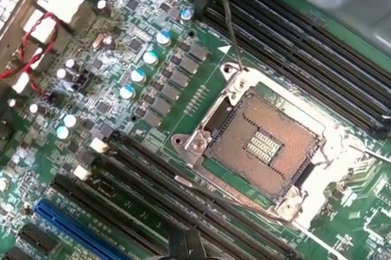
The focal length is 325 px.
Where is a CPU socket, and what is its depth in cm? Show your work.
Location: (264, 143)
Edge pixels: (211, 107), (325, 187)
Apparent span = √((325 - 211)² + (187 - 107)²) = 139 px
Real span ≈ 8.6 cm
Distance = focal length · real span / apparent span = 325 · 8.6 / 139 = 20.1 cm
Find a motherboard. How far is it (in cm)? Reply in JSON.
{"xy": [144, 72], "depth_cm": 20.9}
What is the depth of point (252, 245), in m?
0.207
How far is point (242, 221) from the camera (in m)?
0.208
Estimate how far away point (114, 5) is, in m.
0.213
